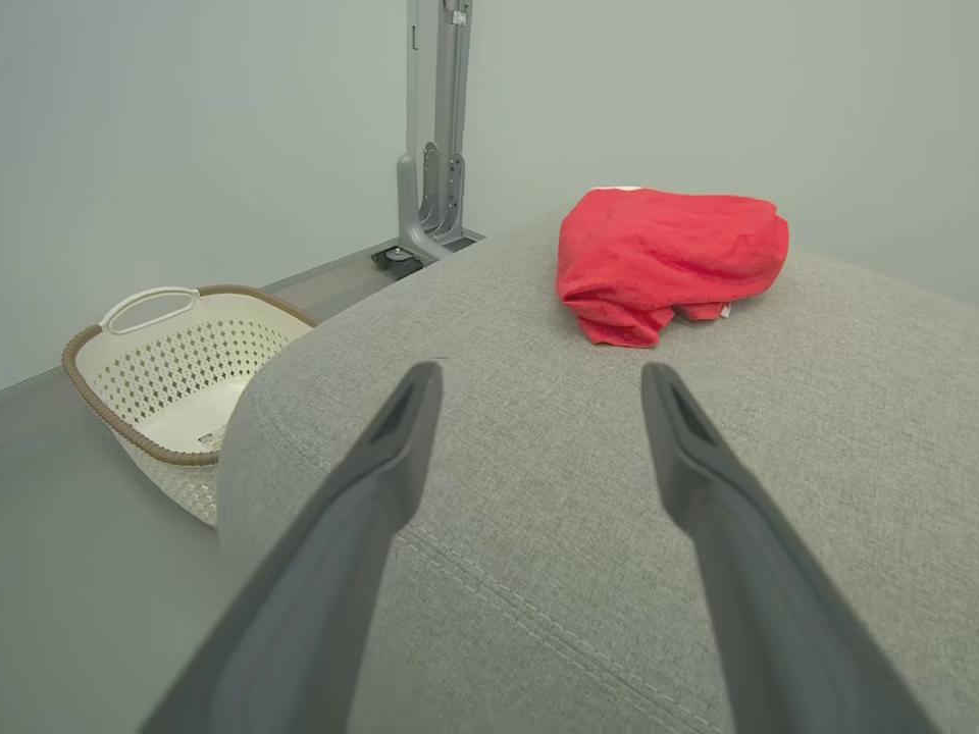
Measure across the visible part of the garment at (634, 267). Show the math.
True size ≈ 15.8 cm
Opposite edges: (558, 261), (775, 279)
Size in pixels = √((775 - 558)² + (279 - 261)²) = 218 px
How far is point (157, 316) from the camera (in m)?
0.64
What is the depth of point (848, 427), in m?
0.27
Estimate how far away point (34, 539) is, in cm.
46.0
